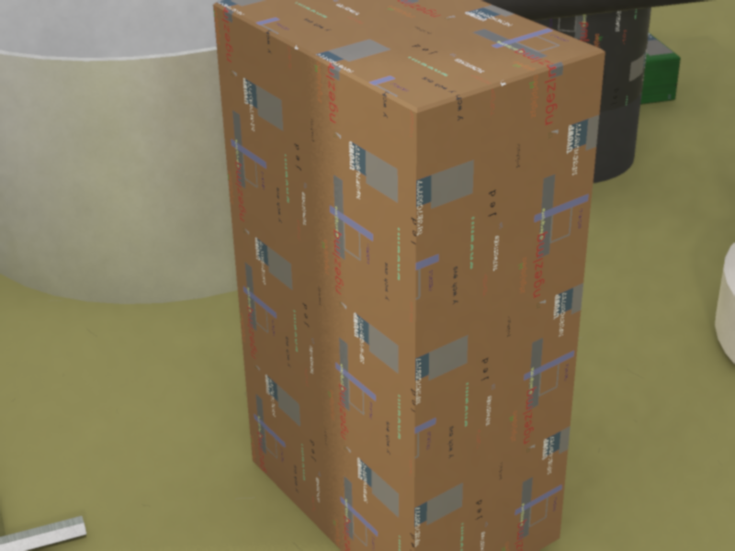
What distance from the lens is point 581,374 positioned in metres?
0.483

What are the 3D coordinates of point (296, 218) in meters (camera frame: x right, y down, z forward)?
(-0.021, -0.017, 0.350)

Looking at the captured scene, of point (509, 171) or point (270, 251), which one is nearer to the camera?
point (509, 171)

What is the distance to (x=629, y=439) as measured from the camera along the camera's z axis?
449 mm

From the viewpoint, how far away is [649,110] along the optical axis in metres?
0.697

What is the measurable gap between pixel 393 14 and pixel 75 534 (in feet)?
0.667

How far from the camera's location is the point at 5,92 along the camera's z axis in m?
0.487

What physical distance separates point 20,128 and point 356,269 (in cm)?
22.1

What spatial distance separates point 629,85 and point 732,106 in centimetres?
12.7

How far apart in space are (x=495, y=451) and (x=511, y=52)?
0.395 feet

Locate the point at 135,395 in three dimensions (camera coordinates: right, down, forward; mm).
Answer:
(-92, 47, 476)

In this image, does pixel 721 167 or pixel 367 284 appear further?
pixel 721 167

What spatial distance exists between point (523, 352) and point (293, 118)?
9.4 cm

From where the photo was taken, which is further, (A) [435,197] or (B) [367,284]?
(B) [367,284]

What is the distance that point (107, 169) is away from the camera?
19.50 inches

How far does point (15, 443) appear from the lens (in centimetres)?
45.3

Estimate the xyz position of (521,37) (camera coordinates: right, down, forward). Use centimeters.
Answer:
(4.1, -6.3, 32.1)

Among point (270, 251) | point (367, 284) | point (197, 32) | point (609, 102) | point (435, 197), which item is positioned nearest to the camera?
point (435, 197)

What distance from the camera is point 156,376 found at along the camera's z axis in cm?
48.6

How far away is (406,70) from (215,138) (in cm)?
20.7

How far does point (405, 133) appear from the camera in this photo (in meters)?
0.290

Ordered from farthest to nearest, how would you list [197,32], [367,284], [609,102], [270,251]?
[197,32], [609,102], [270,251], [367,284]

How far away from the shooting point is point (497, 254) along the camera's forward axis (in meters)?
0.322
